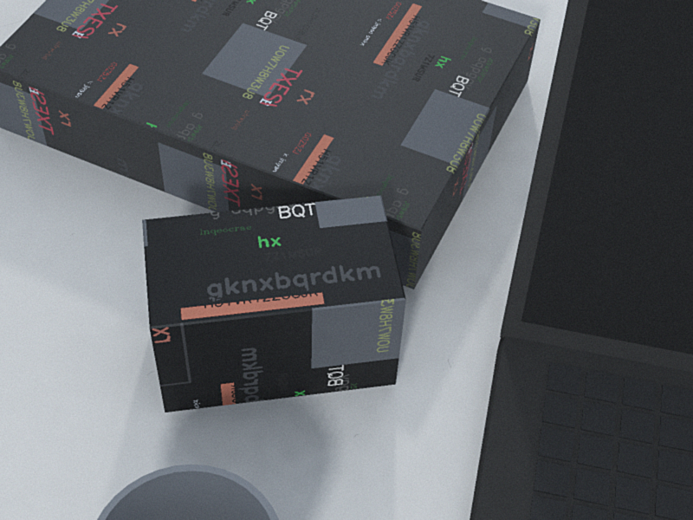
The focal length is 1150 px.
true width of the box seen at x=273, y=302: 12 cm.
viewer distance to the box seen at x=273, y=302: 53 cm.
